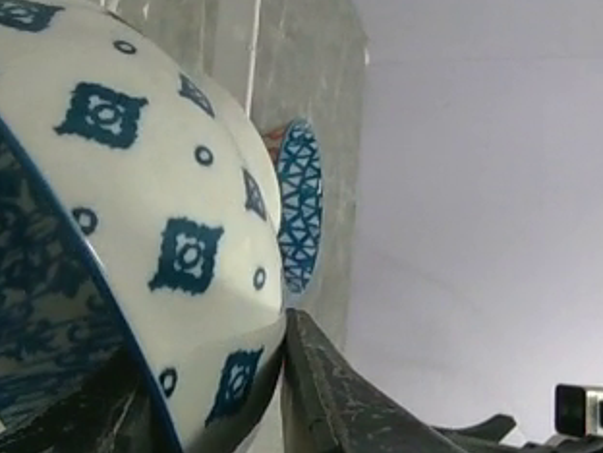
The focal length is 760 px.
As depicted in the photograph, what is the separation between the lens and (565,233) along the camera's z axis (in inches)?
37.53

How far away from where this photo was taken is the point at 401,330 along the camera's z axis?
976 mm

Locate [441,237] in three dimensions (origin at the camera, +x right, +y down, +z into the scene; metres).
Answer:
(0.177, 0.014, 0.989)

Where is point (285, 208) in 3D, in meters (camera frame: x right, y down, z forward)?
(-0.012, -0.013, 0.526)

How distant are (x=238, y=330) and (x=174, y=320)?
15 millimetres

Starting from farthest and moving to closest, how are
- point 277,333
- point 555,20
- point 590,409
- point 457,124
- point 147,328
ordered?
point 457,124
point 555,20
point 590,409
point 277,333
point 147,328

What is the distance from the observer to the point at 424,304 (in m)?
0.976

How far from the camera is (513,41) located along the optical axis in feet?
3.196

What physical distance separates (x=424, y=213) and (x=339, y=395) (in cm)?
91.4

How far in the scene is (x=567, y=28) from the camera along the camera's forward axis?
0.927 m

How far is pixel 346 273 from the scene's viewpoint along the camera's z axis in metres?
0.949

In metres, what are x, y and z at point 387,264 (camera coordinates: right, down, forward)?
(0.109, 0.049, 0.998)

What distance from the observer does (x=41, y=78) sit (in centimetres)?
10.4

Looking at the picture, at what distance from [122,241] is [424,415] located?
895 millimetres

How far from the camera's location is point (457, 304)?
0.966m

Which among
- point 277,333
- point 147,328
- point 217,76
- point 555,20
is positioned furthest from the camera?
point 555,20

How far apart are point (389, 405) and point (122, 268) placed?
0.040m

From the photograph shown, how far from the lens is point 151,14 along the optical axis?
0.406 metres

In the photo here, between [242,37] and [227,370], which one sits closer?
[227,370]

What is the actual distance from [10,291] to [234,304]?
0.216ft

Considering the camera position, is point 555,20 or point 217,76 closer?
point 217,76
